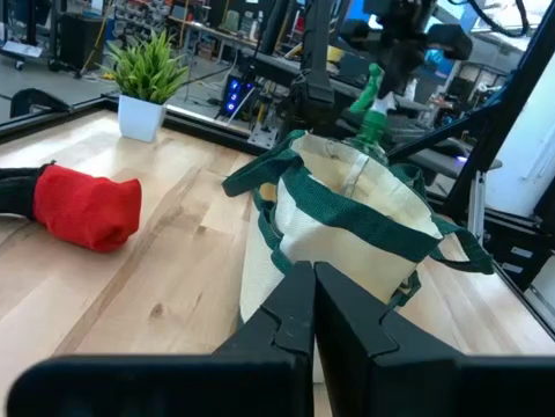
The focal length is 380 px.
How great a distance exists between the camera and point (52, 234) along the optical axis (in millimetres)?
286

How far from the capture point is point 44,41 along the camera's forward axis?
3001mm

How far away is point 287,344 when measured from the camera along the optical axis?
61 mm

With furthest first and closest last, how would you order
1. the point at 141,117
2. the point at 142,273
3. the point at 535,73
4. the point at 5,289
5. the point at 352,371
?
1. the point at 535,73
2. the point at 141,117
3. the point at 142,273
4. the point at 5,289
5. the point at 352,371

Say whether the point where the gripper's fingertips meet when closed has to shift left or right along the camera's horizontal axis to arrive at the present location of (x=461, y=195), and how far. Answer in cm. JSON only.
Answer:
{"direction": "right", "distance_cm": 35.5}

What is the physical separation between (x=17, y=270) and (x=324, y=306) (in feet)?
0.79

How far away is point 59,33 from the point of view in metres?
2.94

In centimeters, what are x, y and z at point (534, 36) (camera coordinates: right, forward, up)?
(43.5, 62.6, 29.0)

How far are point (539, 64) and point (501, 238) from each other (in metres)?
0.35

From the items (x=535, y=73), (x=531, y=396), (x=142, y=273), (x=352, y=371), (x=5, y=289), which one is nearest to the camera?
(x=531, y=396)

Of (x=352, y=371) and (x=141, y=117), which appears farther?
(x=141, y=117)

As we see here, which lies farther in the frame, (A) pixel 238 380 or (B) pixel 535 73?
(B) pixel 535 73

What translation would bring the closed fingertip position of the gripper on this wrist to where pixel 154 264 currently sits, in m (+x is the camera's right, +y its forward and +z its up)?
(-0.104, 0.175, -0.023)

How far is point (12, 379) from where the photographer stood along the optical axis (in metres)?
0.19

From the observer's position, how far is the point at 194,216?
1.160 ft

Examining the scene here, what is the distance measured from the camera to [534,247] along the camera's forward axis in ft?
2.62

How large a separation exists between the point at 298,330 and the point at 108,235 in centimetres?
26.6

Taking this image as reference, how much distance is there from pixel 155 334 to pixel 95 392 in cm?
21.7

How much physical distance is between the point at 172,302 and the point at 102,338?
51 mm

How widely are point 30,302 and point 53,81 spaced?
2.81 metres

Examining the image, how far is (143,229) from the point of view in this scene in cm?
32.0

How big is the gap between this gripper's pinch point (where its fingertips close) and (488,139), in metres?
0.73

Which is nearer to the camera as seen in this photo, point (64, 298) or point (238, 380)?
point (238, 380)

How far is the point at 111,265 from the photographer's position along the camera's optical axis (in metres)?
0.27

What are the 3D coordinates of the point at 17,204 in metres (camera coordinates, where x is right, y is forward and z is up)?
(-0.198, 0.284, 0.003)

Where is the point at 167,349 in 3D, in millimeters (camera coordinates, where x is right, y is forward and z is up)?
(-68, 229, -86)

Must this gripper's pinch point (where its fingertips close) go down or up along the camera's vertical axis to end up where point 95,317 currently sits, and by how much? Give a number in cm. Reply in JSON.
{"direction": "down", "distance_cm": 4.8}
